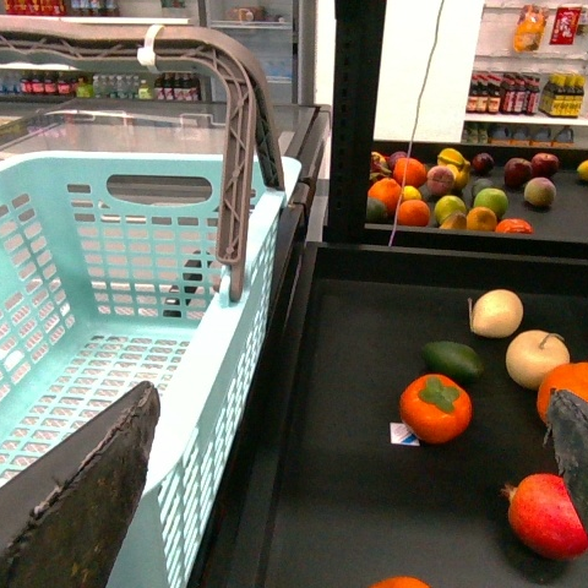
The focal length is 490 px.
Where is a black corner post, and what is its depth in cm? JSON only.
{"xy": [359, 18], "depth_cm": 73.7}
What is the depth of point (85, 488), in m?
0.073
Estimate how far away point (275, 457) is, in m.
0.493
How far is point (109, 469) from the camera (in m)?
0.080
